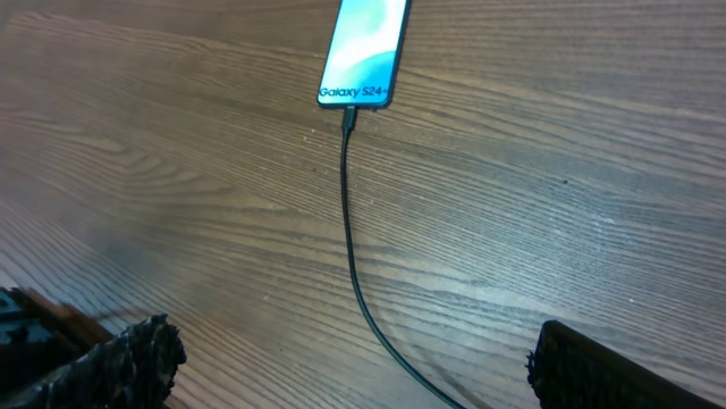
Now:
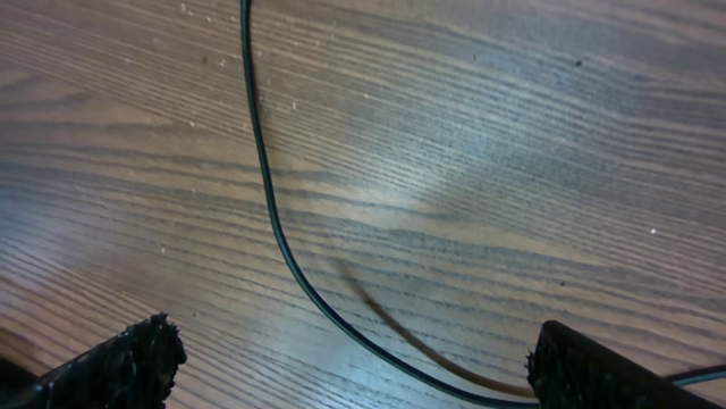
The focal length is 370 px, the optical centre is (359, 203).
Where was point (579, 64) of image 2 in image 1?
[565, 182]
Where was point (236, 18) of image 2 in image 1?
[338, 146]
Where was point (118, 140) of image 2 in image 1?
[247, 218]
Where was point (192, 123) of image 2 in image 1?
[300, 209]
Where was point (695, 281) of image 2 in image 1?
[670, 341]
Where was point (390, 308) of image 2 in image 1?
[432, 352]
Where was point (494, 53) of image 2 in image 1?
[507, 174]
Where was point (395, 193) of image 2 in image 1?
[438, 264]
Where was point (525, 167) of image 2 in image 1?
[532, 249]
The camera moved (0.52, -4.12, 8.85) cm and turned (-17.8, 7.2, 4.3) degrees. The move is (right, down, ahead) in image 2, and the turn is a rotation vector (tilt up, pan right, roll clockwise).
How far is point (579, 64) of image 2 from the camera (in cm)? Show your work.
In image 1: (565, 182)
Lens distortion: small
With the camera's turn undone = (565, 182) rotated by (17.8, -7.2, -4.3) degrees = (514, 51)
Disparity in x = 514 - 579 = -65 px
Pixels from centre = 514 - 359 = 155 px
Depth = (focal length * move right - pixels from centre * move ahead) / disparity = (370 * 0.52 - 155 * 8.85) / (-65) = (192.4 - 1371.75) / (-65) = -1179.35 / (-65) = 18.1 cm
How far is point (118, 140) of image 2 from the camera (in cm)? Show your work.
In image 1: (247, 218)
Lens distortion: small
With the camera's turn undone = (247, 218) rotated by (17.8, -7.2, -4.3) degrees = (186, 109)
Disparity in x = 186 - 118 = 68 px
Pixels from centre = 186 - 359 = -173 px
Depth = (focal length * move right - pixels from centre * move ahead) / disparity = (370 * 0.52 - (-173) * 8.85) / 68 = (192.4 - (-1531.05)) / 68 = 1723.45 / 68 = 25.3 cm
